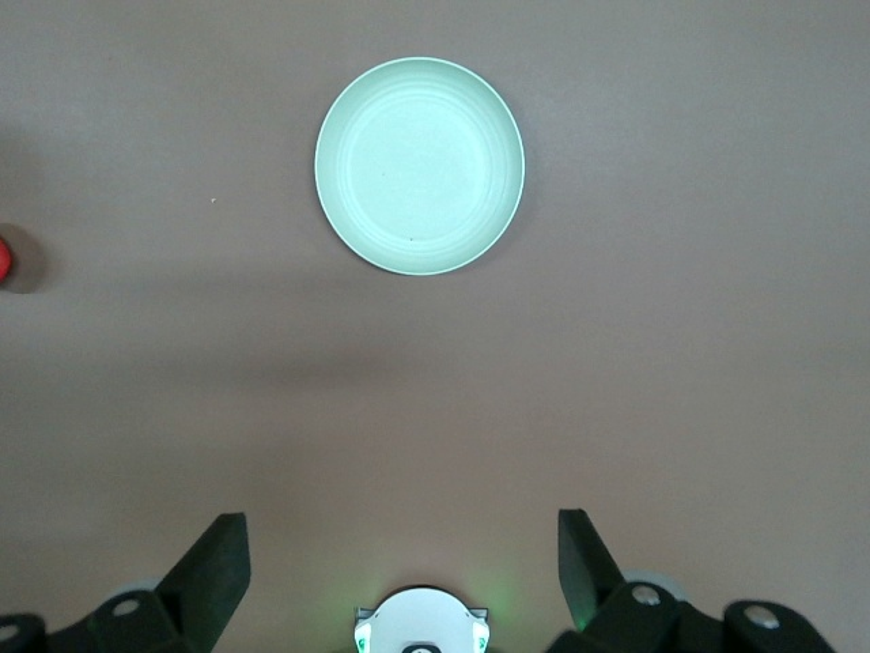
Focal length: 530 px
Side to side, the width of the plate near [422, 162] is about 0.23 meters.
